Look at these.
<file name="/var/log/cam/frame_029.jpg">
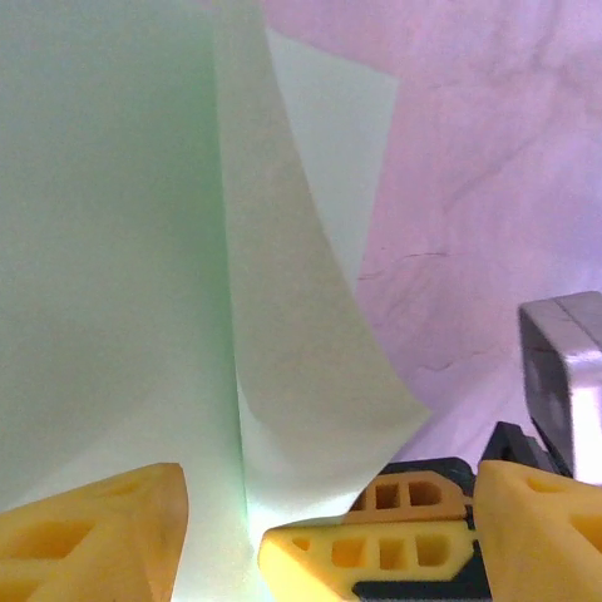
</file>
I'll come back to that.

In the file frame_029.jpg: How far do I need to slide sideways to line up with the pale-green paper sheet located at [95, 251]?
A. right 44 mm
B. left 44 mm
B. left 44 mm
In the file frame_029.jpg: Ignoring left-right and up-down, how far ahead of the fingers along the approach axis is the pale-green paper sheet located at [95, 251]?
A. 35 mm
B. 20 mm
B. 20 mm
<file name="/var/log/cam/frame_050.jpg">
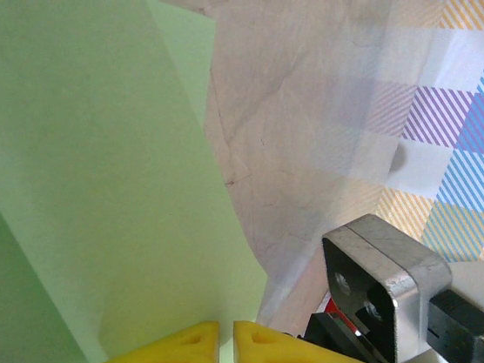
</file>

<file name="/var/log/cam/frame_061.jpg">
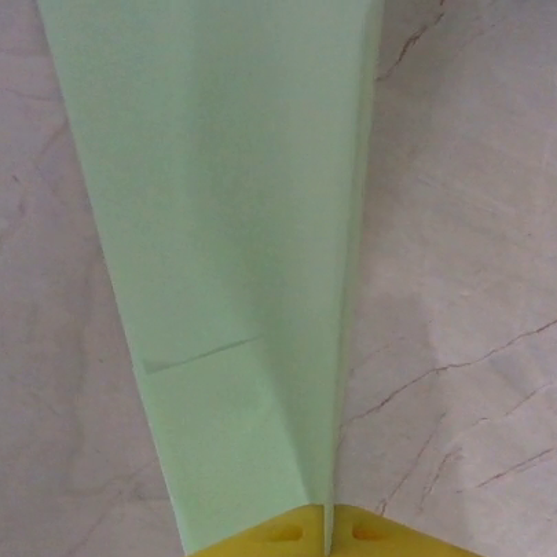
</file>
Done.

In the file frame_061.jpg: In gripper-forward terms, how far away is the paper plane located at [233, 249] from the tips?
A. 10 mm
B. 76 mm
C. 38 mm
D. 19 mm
C. 38 mm
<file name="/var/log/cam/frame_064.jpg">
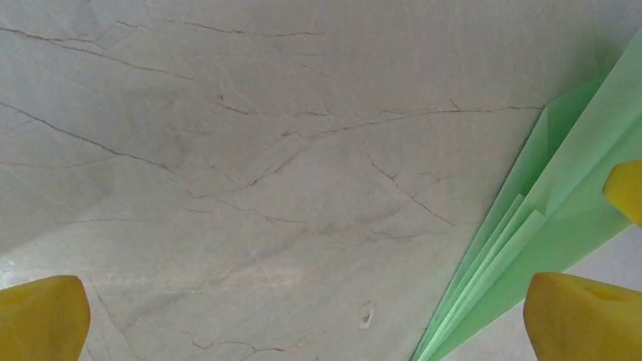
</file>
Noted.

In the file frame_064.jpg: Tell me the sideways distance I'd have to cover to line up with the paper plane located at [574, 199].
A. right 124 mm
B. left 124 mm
A. right 124 mm
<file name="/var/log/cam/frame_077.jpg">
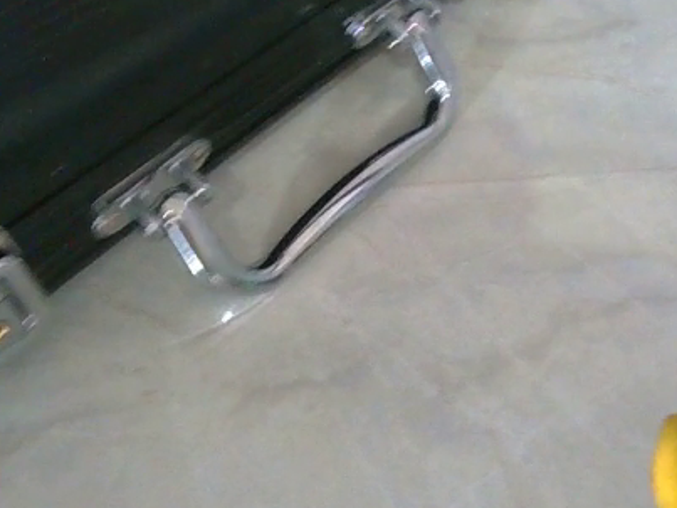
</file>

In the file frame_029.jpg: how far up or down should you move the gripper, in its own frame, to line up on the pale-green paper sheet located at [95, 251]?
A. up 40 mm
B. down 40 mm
A. up 40 mm
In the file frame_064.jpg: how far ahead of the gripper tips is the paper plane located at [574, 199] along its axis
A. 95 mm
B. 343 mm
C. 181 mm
A. 95 mm
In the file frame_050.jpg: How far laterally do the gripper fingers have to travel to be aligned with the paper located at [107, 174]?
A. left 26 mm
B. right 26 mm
A. left 26 mm
